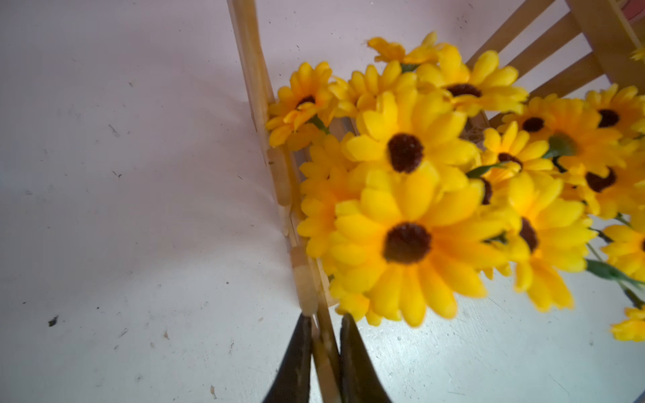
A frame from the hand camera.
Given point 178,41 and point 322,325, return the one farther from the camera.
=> point 178,41
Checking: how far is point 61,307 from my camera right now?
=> 20cm
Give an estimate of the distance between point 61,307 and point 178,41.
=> 28cm
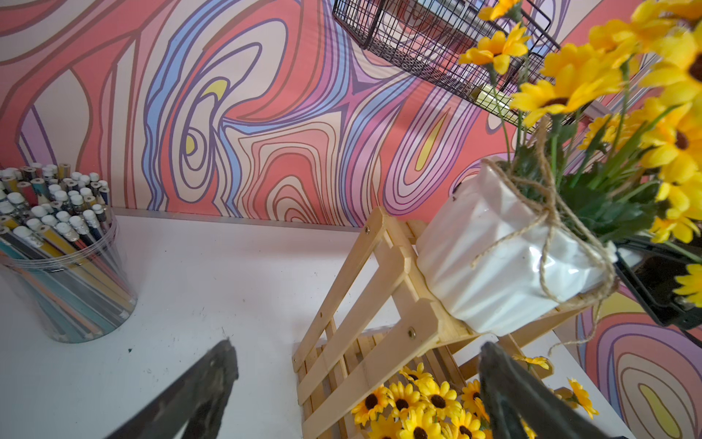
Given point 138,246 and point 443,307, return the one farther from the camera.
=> point 138,246
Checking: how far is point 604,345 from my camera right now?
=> 62cm
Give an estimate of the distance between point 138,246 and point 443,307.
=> 47cm
